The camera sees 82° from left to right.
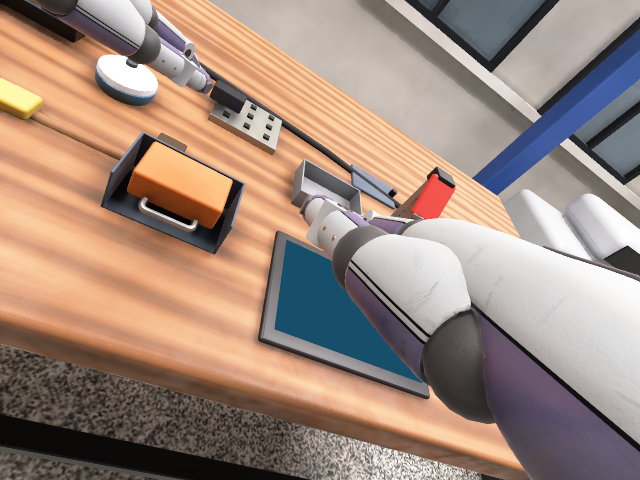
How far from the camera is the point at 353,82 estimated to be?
3.059 m

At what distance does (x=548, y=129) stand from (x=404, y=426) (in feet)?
9.058

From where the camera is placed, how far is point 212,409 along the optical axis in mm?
1121

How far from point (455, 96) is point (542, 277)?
345.9 cm

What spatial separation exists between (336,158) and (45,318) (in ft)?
2.034

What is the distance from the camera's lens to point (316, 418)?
439 mm

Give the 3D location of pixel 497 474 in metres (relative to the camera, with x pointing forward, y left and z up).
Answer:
(0.571, -0.274, -0.362)

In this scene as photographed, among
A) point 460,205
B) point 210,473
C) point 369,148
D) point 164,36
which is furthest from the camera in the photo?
point 460,205

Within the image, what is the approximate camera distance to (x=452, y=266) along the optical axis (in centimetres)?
8.9

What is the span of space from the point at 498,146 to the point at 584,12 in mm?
1112

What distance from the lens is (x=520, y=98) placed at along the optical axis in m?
2.992

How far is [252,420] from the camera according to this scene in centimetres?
116.8

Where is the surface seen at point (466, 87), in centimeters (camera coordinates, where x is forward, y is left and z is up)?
(306.3, -121.3, 126.3)

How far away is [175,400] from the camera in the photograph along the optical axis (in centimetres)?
107.9

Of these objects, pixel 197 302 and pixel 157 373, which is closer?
pixel 157 373

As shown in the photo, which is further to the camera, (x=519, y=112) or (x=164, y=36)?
(x=519, y=112)

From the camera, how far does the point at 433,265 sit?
9.1 cm

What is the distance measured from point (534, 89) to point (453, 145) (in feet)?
2.456

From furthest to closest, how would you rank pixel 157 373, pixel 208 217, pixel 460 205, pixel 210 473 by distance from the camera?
pixel 460 205, pixel 210 473, pixel 208 217, pixel 157 373

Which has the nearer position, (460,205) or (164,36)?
(164,36)

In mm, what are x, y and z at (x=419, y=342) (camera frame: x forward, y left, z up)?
(83, -22, -23)

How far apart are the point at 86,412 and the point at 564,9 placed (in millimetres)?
3597

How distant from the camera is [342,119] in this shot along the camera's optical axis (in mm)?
1012
